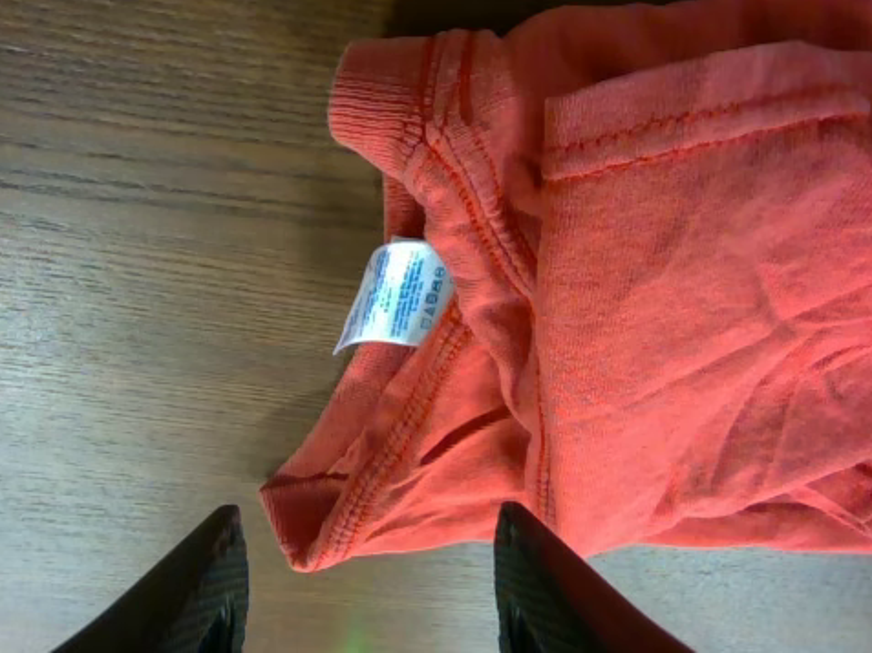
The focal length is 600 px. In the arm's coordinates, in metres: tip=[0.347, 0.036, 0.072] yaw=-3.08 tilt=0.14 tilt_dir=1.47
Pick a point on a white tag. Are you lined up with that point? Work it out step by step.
White tag: at (406, 286)
Going straight down, the gripper lands at: (378, 298)
Error right in the image ≈ 0.006 m
Error up in the image ≈ 0.005 m
Image right, in the arm's axes = (cos(yaw), sin(yaw)) = (cos(-3.08), sin(-3.08)) = (-0.998, -0.062)
Image up, in the arm's axes = (-sin(yaw), cos(yaw)) = (0.062, -0.998)
Move = error right × image right + error up × image up = 0.006 × (-0.998, -0.062) + 0.005 × (0.062, -0.998) = (-0.006, -0.005) m
New position = tip + move = (0.347, 0.036) + (-0.006, -0.005) = (0.341, 0.031) m
Distance to move = √((-0.006)² + (-0.005)²) = 0.008 m
Lined up (within 0.02 m)? 0.008 < 0.02, so yes
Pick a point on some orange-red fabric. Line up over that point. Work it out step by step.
Orange-red fabric: at (671, 169)
Going straight down, the gripper lands at: (378, 298)
Error right in the image ≈ 0.052 m
Error up in the image ≈ 0.046 m
Image right, in the arm's axes = (cos(yaw), sin(yaw)) = (cos(-3.08), sin(-3.08)) = (-0.998, -0.062)
Image up, in the arm's axes = (-sin(yaw), cos(yaw)) = (0.062, -0.998)
Move = error right × image right + error up × image up = 0.052 × (-0.998, -0.062) + 0.046 × (0.062, -0.998) = (-0.049, -0.049) m
New position = tip + move = (0.347, 0.036) + (-0.049, -0.049) = (0.298, -0.013) m
Distance to move = √((-0.049)² + (-0.049)²) = 0.069 m
Lined up to begin with (within 0.02 m)? 0.069 ≥ 0.02, so no
